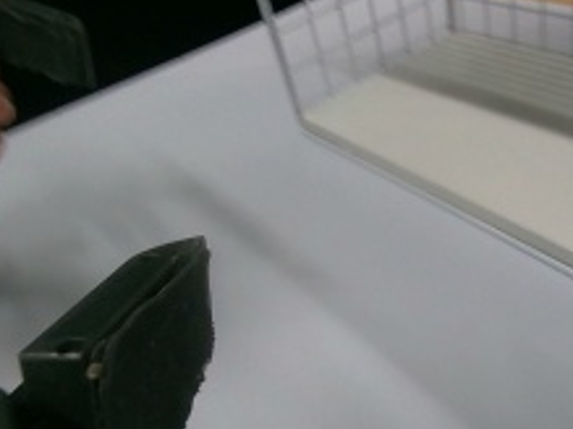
lens-to-pixel (291, 119) distance: 42.7 cm.
pixel (344, 270) ↔ pixel (119, 286) distance: 21.1 cm.
camera range to pixel (503, 126): 32.0 cm.
pixel (344, 270) or pixel (482, 398) in front: Pixel (482, 398).
nearest pick (pixel (540, 197), pixel (119, 286)): Pixel (119, 286).
lens-to-pixel (265, 210) distance: 34.4 cm.
pixel (482, 398) to pixel (540, 197) dist: 11.0 cm.
